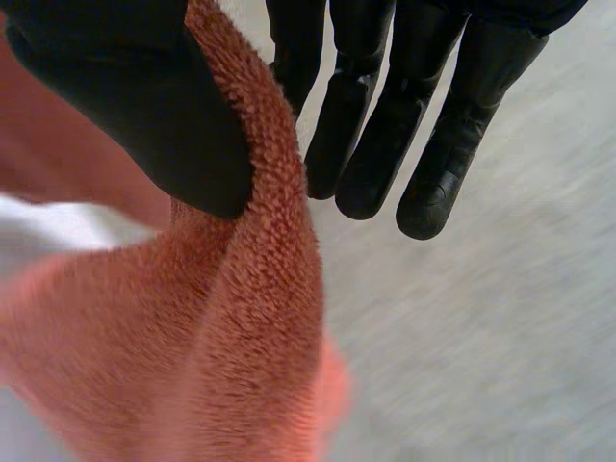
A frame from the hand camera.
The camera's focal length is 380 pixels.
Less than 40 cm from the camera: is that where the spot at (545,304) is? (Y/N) N.
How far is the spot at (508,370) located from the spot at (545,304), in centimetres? About 10.9 cm.
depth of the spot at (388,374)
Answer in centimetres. About 57.0 cm.
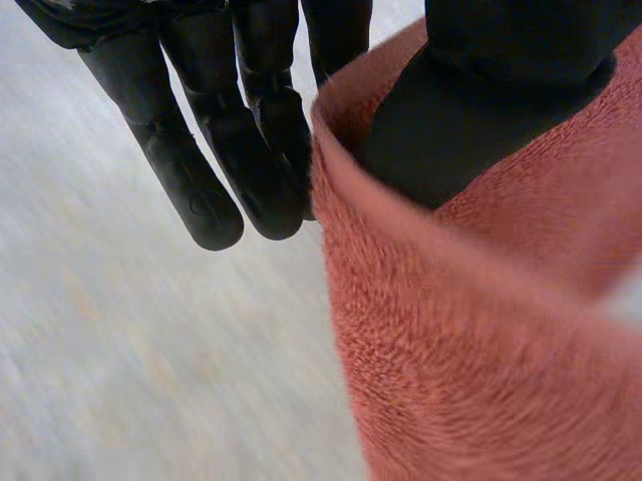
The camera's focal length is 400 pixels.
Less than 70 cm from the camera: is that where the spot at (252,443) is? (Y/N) Y.
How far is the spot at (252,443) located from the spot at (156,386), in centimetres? About 15.5 cm.
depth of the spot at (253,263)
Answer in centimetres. About 61.7 cm.
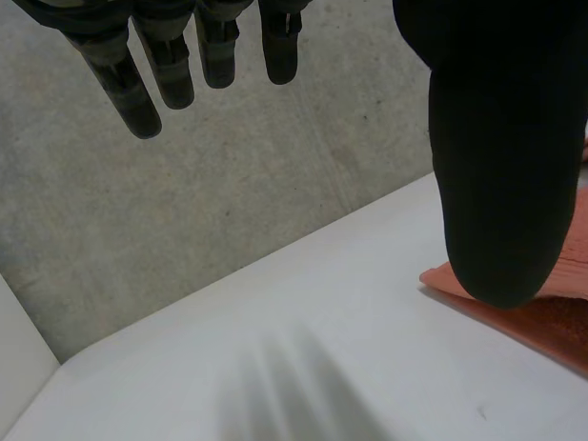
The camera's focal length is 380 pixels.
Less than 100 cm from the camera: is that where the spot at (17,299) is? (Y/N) Y.
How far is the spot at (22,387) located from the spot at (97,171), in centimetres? About 32.6 cm.
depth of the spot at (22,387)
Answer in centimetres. About 49.6 cm.
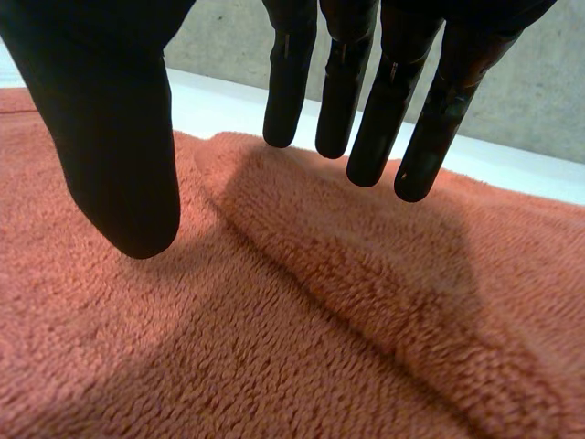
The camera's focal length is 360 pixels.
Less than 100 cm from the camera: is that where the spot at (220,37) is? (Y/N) Y.
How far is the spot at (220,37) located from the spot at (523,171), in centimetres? About 51.8 cm.
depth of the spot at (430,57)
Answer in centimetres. About 50.6 cm.
